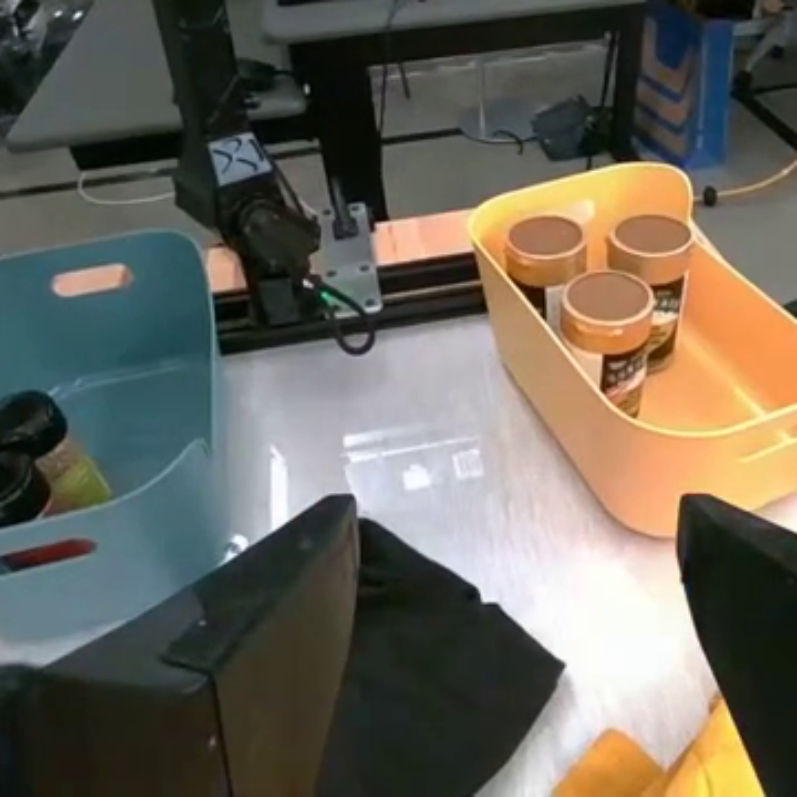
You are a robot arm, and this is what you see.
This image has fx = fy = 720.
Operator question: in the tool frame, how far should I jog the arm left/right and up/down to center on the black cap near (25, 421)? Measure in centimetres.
left 26.1 centimeters; down 10.0 centimeters
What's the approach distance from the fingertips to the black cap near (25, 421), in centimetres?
28.2 centimeters
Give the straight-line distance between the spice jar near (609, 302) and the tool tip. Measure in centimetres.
36.0 centimeters
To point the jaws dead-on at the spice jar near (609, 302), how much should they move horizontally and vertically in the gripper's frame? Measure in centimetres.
right 8.3 centimeters; down 4.6 centimeters
